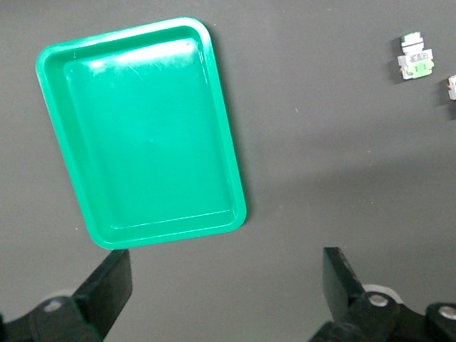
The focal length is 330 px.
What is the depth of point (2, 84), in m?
0.518
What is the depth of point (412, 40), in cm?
46.2
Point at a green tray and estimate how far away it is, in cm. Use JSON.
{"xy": [133, 96], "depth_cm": 51.4}
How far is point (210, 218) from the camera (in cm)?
54.4
